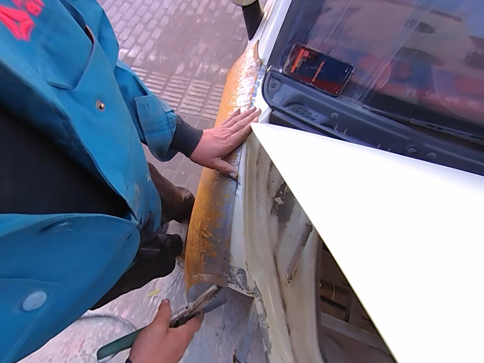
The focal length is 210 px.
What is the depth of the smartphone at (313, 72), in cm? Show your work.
Opposite edges: (287, 55), (347, 82)
Physical size across the view ~ 16.6 cm
Size in pixels = sqrt((347 - 287)**2 + (82 - 55)**2) = 66 px
Depth = focal length * physical size / size in pixels = 210 * 16.6 / 66 = 52.8 cm
